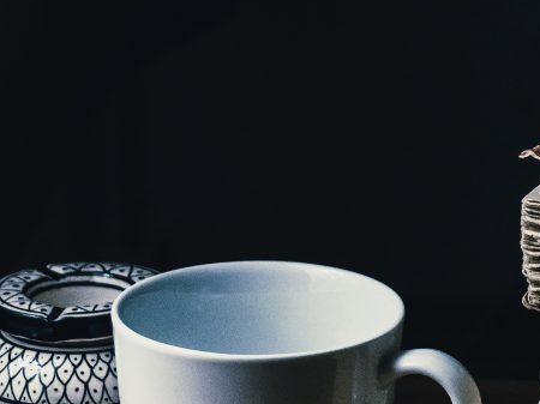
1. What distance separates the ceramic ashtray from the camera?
Around 72.3 centimeters.
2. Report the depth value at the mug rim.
Around 66.9 centimeters.
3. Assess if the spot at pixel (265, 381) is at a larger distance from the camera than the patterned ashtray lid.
Nope.
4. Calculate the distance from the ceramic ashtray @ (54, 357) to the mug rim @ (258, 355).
Around 9.1 centimeters.
